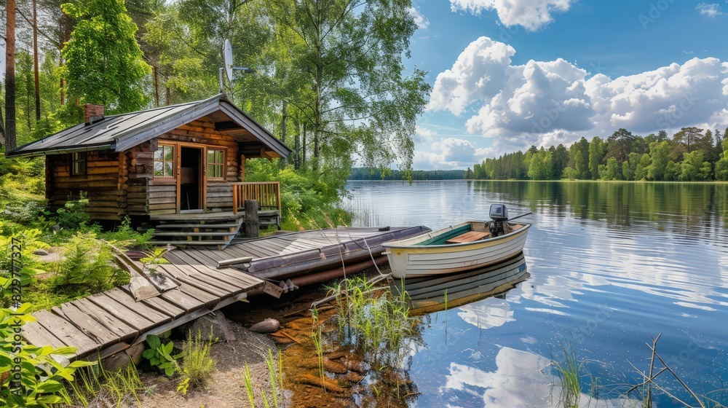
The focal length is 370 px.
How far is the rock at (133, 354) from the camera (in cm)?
451.2
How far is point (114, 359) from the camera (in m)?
4.27
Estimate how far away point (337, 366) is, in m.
4.98
